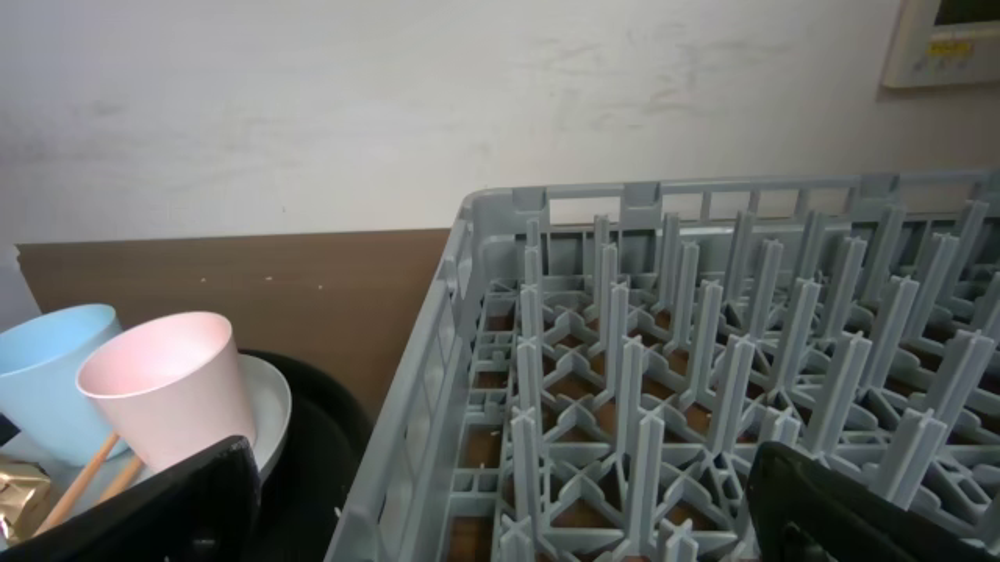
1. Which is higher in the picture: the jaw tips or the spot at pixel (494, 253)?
the spot at pixel (494, 253)
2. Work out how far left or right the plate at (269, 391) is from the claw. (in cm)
16.1 to the left
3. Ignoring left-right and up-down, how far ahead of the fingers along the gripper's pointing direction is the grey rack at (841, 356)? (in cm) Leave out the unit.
14.0
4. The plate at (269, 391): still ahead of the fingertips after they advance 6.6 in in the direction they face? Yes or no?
yes
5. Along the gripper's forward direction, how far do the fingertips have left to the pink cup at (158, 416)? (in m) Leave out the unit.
0.128
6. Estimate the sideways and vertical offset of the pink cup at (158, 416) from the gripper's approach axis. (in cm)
17.0 to the left, 9.6 down
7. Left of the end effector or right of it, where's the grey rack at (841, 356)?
right
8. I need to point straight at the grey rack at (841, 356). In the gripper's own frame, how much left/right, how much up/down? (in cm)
17.0 to the right, 6.7 down
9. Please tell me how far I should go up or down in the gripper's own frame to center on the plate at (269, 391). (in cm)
14.8 down
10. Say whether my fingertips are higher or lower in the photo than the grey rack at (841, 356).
lower
